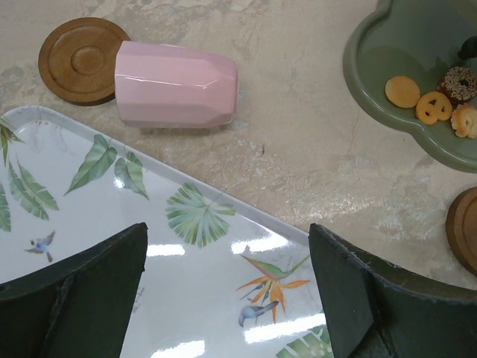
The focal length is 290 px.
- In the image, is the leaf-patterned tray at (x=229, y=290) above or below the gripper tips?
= Below.
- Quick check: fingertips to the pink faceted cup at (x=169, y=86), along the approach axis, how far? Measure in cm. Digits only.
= 15.9
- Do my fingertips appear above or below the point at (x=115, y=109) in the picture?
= Below.
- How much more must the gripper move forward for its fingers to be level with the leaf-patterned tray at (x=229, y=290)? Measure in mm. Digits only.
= 34
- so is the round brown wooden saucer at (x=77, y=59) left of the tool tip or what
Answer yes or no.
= Yes.
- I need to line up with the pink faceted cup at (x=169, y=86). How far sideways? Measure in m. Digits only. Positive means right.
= -0.057
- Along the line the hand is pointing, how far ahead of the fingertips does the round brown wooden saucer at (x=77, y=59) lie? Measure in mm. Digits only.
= 253
